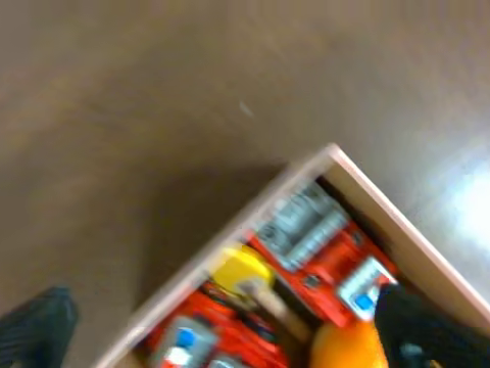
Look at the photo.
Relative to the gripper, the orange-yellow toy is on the right.
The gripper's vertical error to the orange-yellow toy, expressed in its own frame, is 12 cm down.
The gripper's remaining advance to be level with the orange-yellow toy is 8 cm.
